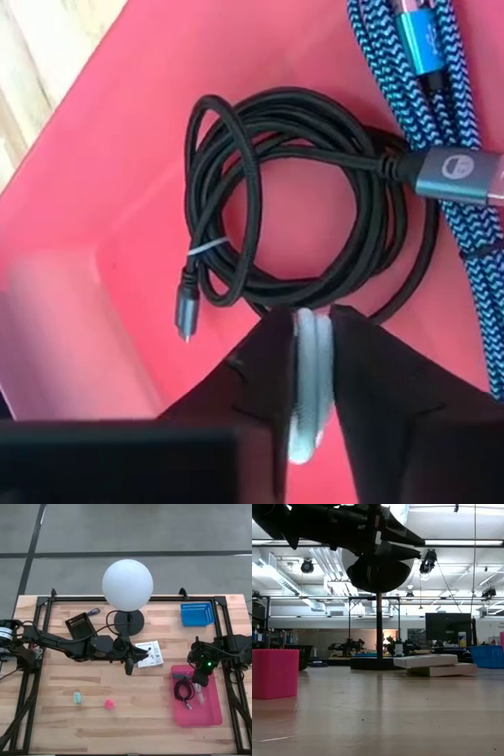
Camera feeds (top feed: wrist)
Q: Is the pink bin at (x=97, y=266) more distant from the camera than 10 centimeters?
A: yes
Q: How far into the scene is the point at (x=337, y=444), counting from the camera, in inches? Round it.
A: 7 inches
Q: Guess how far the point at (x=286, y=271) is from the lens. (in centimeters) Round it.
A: 18 centimeters
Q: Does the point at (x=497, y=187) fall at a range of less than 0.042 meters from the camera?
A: no
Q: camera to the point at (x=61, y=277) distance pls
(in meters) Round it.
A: 0.26 meters
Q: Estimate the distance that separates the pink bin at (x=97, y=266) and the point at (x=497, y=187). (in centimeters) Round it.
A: 22 centimeters
